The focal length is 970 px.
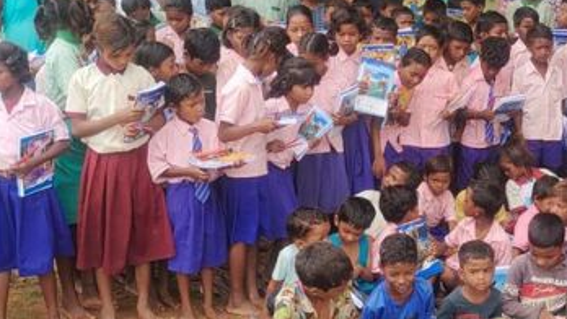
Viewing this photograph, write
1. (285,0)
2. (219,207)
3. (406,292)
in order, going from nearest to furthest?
(406,292) < (219,207) < (285,0)

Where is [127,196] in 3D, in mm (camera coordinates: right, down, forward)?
(-815, 193, 5317)

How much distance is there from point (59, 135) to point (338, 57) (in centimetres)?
193

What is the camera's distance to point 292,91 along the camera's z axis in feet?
18.1

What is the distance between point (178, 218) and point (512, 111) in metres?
2.38

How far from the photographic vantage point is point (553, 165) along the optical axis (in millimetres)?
6570

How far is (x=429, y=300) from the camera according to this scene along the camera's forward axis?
4783 millimetres

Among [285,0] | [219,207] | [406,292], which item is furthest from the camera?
[285,0]

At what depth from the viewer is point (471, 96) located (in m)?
6.33

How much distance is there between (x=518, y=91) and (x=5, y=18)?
339 cm

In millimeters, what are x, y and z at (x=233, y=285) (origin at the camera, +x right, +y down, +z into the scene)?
(-279, 727, 5704)

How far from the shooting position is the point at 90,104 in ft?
17.0

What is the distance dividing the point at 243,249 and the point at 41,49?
193 cm

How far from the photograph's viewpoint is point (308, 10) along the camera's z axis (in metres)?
6.36

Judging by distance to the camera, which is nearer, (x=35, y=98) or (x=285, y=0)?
(x=35, y=98)

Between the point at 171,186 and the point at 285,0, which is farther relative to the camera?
the point at 285,0

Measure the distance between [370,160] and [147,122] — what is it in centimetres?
170

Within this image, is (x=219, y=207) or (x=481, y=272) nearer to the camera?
(x=481, y=272)

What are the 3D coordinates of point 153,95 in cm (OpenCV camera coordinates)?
(-65, -33, 509)

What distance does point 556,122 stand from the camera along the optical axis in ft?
21.2

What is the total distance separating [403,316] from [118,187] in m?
1.68

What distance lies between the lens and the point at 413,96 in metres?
6.25

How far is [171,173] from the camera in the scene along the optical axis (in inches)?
209
